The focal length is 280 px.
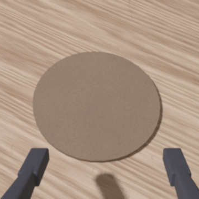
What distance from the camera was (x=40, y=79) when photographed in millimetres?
225

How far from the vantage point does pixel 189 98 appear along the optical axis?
0.754 feet

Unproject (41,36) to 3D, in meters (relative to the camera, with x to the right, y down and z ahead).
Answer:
(-0.052, -0.056, 0.255)

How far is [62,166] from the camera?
0.193 metres

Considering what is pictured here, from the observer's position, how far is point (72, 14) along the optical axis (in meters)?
0.272

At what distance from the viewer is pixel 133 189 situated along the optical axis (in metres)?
0.188

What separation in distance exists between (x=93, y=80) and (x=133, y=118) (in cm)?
4.5

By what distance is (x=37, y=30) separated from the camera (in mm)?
259

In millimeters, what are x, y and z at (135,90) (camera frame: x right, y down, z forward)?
(29, -7, 226)

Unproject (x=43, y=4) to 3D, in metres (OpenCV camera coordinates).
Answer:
(-0.055, -0.093, 0.277)

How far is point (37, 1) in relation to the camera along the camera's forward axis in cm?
27.8

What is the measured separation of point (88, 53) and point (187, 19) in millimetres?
114

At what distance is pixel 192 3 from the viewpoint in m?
0.295

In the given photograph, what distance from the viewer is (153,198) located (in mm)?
185
